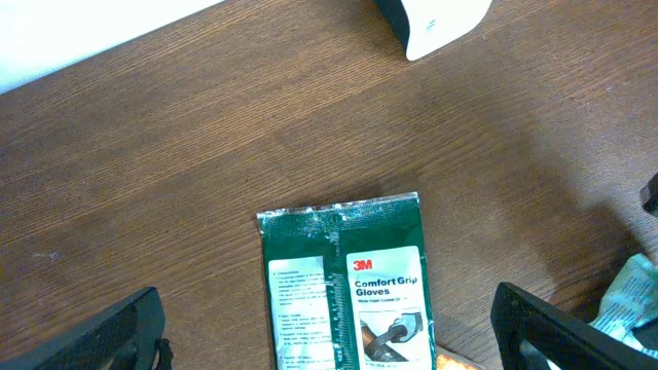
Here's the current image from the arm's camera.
I need to know which of the spot at pixel <215, 40> and the spot at pixel <642, 331> is farther from the camera.
The spot at pixel <215, 40>.
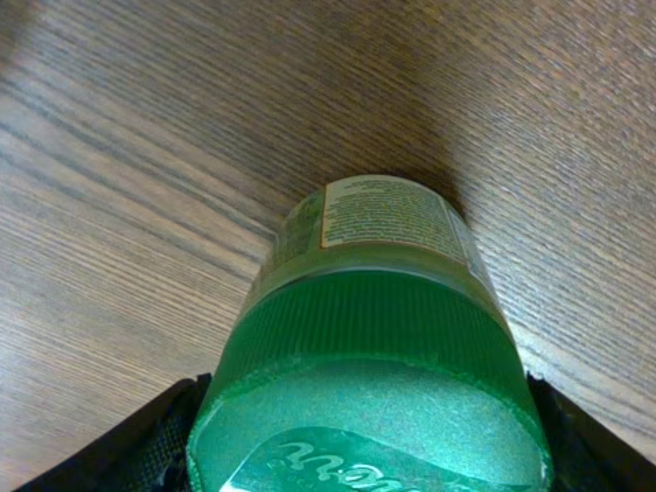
I need to know which of the spot at pixel <293, 85> and the spot at pixel <43, 164> is farther from the camera.
The spot at pixel <43, 164>.
